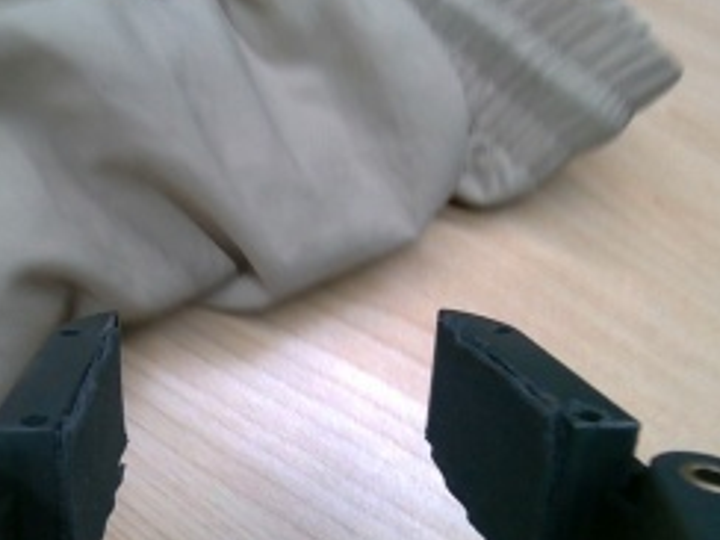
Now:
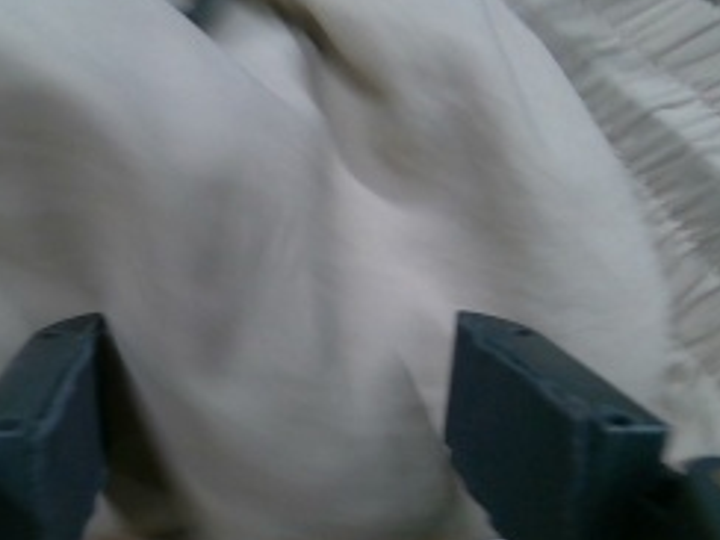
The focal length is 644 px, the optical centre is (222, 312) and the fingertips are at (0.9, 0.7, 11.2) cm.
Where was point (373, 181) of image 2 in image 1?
[271, 59]
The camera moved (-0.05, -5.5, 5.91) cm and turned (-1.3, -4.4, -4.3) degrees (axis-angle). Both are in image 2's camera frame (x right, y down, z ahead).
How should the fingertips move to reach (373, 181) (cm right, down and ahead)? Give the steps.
Match in image 1: (271, 59)
Lens distortion: small
Corrected for the turn = (271, 59) rotated by (1.3, 4.4, 4.3) degrees = (342, 46)
Disparity in y = 46 - 181 = -135 px
Pixels from centre = 46 - 312 = -266 px
Depth = (focal length × move down - pixels from centre × move ahead) / disparity = (644 × (-5.5) - (-266) × 5.91) / (-135) = (-3542 - (-1572.06)) / (-135) = -1969.94 / (-135) = 14.6 cm
Right of the camera = (x - centre x) × depth / focal length = (373 - 222) × 14.6 / 644 = 3.4 cm
Down from the camera = (y - centre y) × depth / focal length = (181 - 312) × 14.6 / 644 = -3.0 cm
Offset = (right, down, depth) - fingertips = (3.4, -3.0, 14.6) - (0.9, 0.7, 11.2) = (2.5, -3.7, 3.4) cm
Would the fingertips close on that exact spot? no
